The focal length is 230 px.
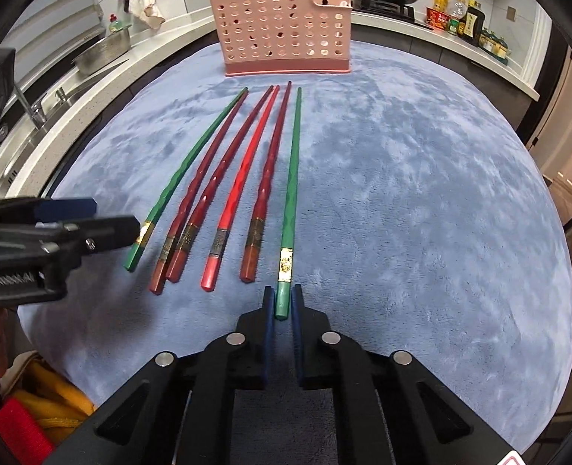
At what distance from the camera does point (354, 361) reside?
0.064 meters

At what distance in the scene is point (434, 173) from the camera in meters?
0.156

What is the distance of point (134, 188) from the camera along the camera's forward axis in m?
0.174

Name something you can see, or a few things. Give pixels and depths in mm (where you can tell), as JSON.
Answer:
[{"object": "pink basket", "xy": [286, 34]}, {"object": "green chopstick", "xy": [291, 195], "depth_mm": 154}]

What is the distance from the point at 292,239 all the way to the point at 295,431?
4.34 inches

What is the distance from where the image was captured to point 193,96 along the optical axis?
0.254 m

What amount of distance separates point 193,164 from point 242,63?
20.3cm

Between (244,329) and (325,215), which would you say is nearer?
(244,329)

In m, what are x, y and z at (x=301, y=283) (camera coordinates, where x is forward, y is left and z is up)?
(0.126, -0.009, -0.028)

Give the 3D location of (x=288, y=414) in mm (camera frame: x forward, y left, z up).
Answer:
(91, -2, -92)

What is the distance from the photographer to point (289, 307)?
120 mm

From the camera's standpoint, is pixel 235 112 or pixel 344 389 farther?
pixel 235 112

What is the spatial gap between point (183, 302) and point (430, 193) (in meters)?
0.185

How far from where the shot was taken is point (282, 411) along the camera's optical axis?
0.300 feet

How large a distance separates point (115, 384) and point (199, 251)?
0.373 feet

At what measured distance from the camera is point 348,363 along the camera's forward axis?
6.3 centimetres

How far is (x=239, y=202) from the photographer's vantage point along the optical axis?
0.158 metres

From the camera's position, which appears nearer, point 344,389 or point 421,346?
point 344,389
